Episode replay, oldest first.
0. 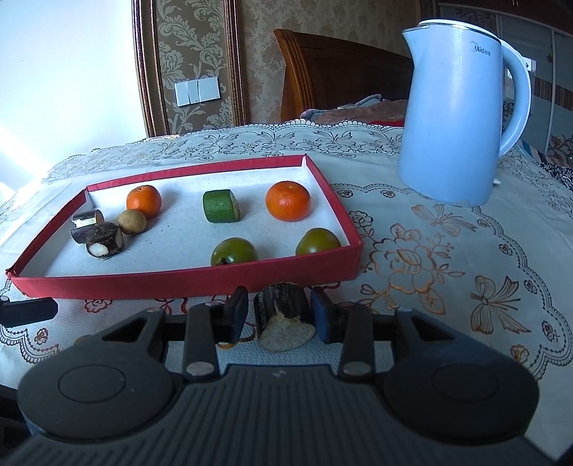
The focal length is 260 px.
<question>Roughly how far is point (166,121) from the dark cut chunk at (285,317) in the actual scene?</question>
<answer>92.7 cm.</answer>
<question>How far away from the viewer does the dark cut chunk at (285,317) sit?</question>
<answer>11.6 cm.</answer>
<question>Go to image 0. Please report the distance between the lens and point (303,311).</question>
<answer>12.0 cm.</answer>
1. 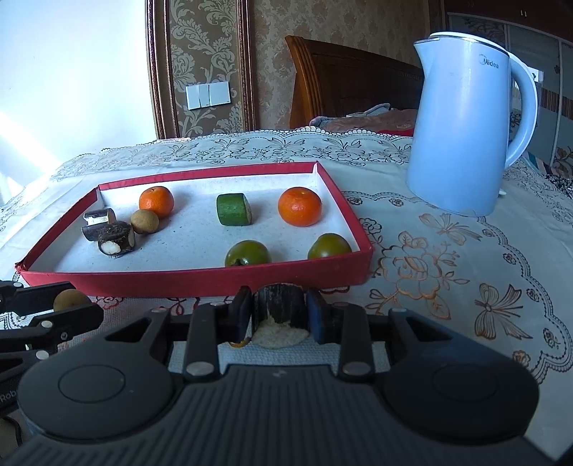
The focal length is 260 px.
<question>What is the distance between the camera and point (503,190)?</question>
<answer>34.4 cm.</answer>
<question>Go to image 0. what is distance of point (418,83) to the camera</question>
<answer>27.2 cm.</answer>
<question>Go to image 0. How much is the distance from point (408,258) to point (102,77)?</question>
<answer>98.5 cm.</answer>
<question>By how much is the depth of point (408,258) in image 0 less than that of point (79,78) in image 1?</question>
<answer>40.2 cm.</answer>
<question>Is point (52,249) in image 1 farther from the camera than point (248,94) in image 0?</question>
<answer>No.</answer>
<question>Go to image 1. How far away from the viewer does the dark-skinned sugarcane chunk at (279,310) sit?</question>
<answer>11.9 cm.</answer>
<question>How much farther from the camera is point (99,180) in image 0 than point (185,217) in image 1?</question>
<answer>12.3 cm.</answer>
